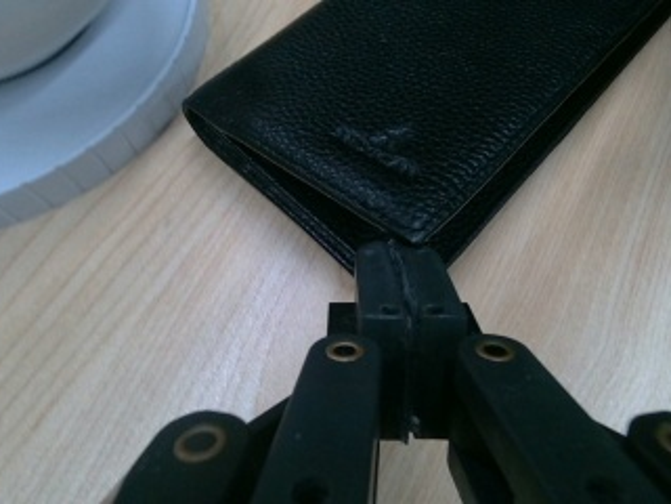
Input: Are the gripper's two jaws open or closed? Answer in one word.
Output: Closed
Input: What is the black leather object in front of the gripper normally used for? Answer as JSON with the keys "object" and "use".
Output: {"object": "wallet", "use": "holding money and cards"}
Input: distance from camera to the wallet near [447, 99]? [inches] Reply in plain English.
Output: It's roughly 4.6 in from the lens.
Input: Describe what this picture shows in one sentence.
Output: A black robotic gripper reaches toward a black leather wallet on a light wood-grain surface, with part of a pale round object at the upper left.
Input: What's the z-distance of pixel [286, 292] from the camera? [inches] Reply in plain English.
Output: The camera is 5.3 in from pixel [286, 292].
